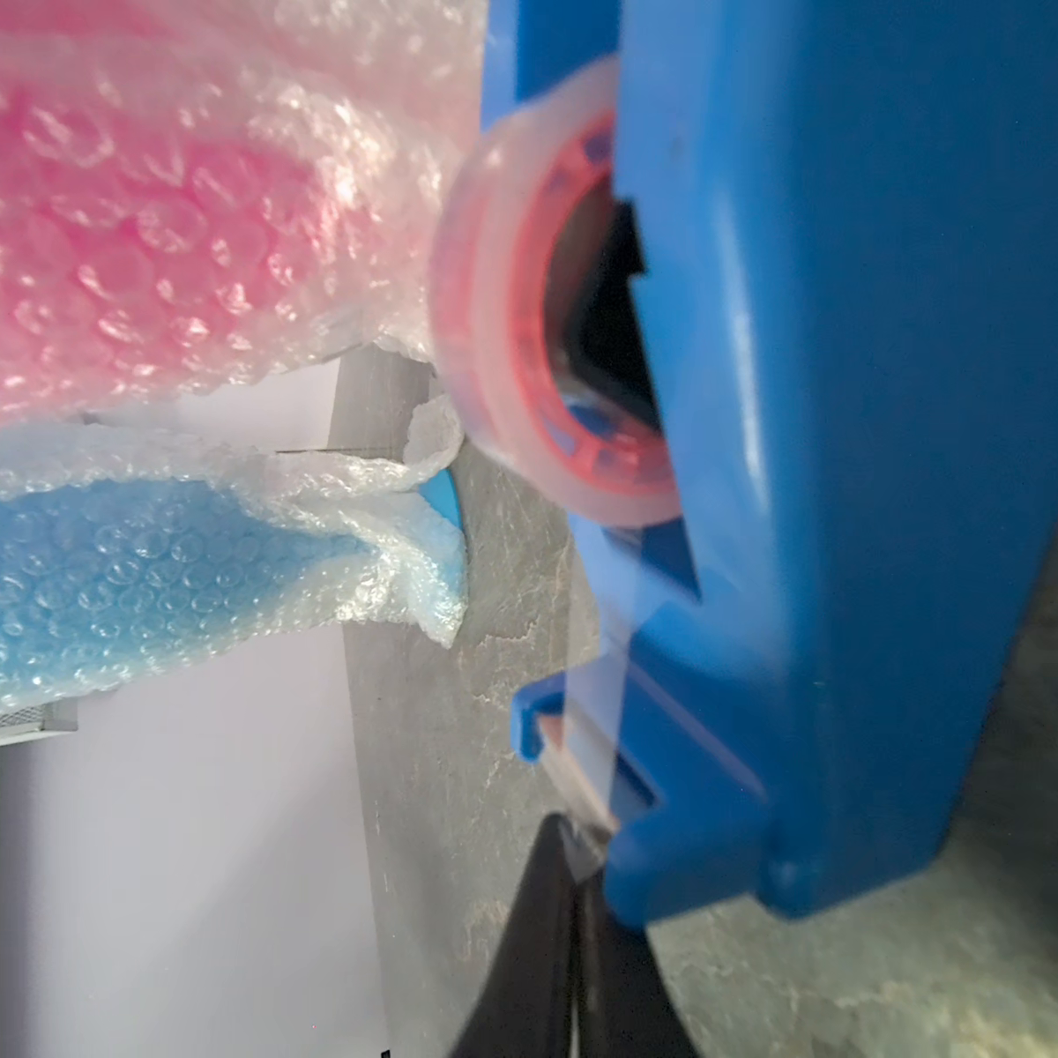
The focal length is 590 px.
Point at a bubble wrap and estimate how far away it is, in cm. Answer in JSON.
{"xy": [96, 553], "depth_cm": 19.4}
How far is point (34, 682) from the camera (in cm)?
19.4
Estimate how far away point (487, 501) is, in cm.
23.3
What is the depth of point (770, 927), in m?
0.110
